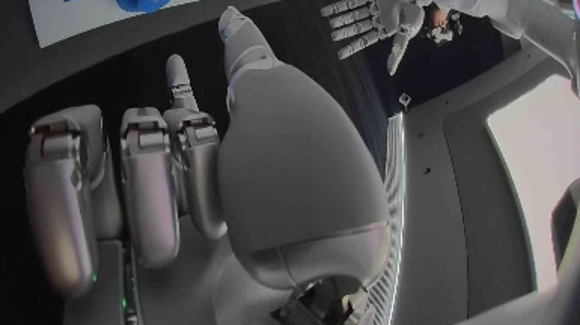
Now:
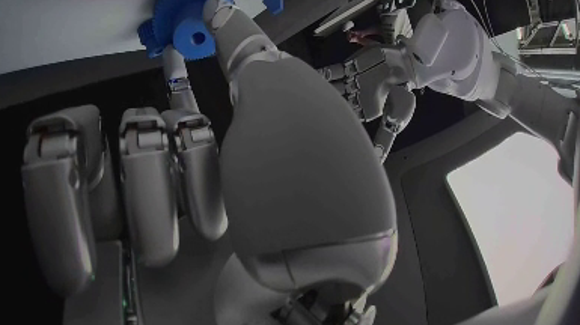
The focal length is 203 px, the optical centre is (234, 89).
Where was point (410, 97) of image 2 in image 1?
[419, 9]
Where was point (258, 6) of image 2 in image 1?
out of view
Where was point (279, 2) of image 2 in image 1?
out of view
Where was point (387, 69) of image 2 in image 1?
out of view
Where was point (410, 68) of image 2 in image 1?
out of view
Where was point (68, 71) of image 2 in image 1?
[186, 11]
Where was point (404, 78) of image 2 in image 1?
out of view
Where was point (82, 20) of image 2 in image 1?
out of view
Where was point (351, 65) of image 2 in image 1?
out of view
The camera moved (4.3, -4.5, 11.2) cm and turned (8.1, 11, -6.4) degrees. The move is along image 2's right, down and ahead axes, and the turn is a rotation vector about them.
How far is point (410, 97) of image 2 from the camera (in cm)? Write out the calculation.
Match in image 1: (419, 9)
Lens distortion: too large to triangulate
Estimated depth ≈ 19.0 cm
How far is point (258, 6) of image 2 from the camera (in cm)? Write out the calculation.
Match in image 1: out of view, so can't triangulate
Estimated depth ≈ 24.9 cm
